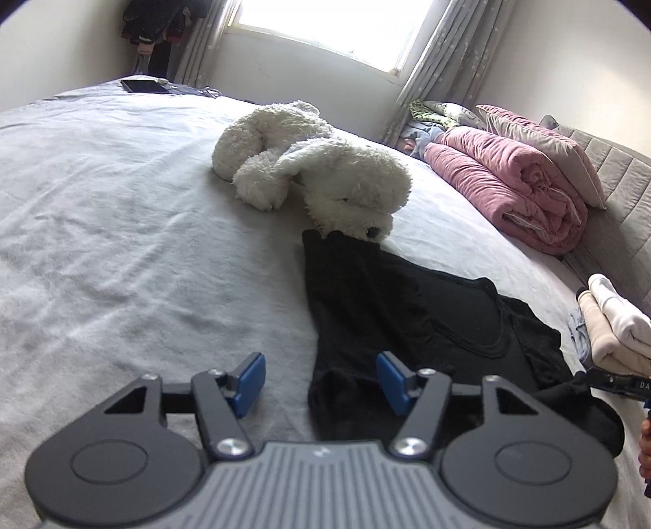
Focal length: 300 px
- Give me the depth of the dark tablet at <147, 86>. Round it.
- Depth: 0.89 m.
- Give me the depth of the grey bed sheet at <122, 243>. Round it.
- Depth: 0.20 m.
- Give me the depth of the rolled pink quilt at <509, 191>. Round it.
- Depth: 0.80 m.
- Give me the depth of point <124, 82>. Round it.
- Depth: 0.85 m.
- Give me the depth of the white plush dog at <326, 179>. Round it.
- Depth: 0.31 m.
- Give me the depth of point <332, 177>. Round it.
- Depth: 0.30 m.
